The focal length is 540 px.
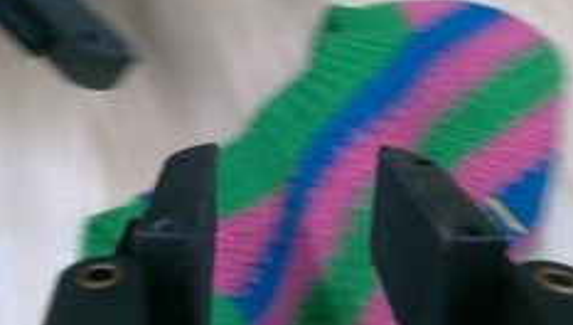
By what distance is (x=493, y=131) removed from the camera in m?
0.174

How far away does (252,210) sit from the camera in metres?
0.171

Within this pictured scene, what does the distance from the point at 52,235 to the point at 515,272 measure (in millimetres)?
156

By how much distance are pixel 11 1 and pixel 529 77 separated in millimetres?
158

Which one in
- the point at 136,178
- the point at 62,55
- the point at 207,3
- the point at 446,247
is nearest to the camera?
the point at 446,247

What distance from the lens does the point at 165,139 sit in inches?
7.76

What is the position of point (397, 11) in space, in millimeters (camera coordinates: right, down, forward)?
(40, -55, 195)

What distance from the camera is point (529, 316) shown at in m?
0.065

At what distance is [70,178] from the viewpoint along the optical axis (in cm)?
19.0

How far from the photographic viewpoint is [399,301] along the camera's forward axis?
0.298ft

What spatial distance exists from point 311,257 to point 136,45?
0.116 meters

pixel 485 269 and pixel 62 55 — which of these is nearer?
pixel 485 269

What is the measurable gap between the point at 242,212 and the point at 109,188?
53 mm

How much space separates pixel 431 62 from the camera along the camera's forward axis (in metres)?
0.183

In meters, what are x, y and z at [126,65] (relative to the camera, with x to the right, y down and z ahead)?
(-0.037, -0.023, 0.121)

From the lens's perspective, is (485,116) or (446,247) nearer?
(446,247)

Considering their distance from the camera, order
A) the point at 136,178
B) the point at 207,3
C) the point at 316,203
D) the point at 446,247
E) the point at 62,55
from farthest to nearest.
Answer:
the point at 207,3 > the point at 136,178 > the point at 316,203 > the point at 62,55 > the point at 446,247

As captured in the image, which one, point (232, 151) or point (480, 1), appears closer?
point (232, 151)

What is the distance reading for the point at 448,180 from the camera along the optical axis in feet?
0.296

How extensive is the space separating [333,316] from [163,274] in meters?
0.092

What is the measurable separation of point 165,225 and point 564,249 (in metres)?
0.153

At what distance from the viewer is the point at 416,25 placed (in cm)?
19.1

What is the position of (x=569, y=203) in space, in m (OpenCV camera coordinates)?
(0.095, 0.014, 0.189)
